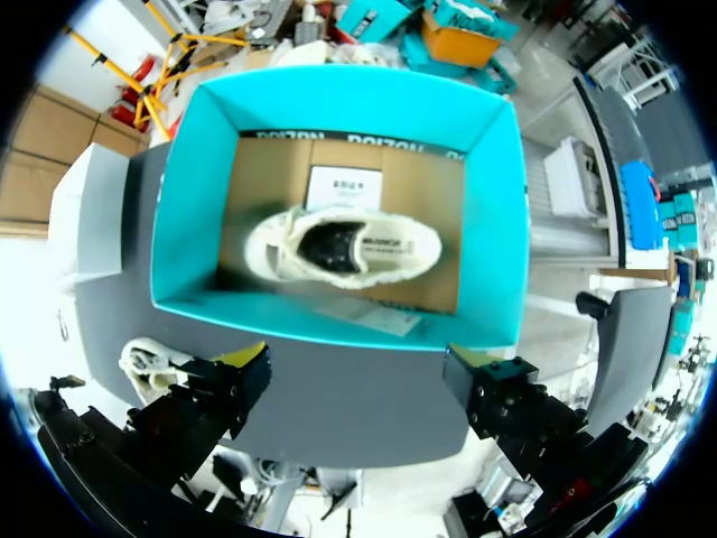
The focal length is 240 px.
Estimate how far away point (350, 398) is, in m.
0.347
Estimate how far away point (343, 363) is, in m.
0.347
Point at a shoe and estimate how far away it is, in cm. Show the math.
Pixel: (344, 247)
Endpoints: (342, 207), (342, 288)
Span in pixels = 288 - 207 = 81 px
Physical span: about 8.9 cm
Depth = focal length * physical span / span in pixels = 240 * 8.9 / 81 = 26.4 cm
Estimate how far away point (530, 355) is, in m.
1.037
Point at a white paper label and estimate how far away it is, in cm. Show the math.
Pixel: (334, 185)
Endpoints: (308, 188), (381, 188)
Span in pixels = 381 - 308 = 73 px
Physical span: about 10.9 cm
Depth = focal length * physical span / span in pixels = 240 * 10.9 / 73 = 35.8 cm
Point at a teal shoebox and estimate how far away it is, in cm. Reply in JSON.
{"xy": [374, 105], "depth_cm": 25.2}
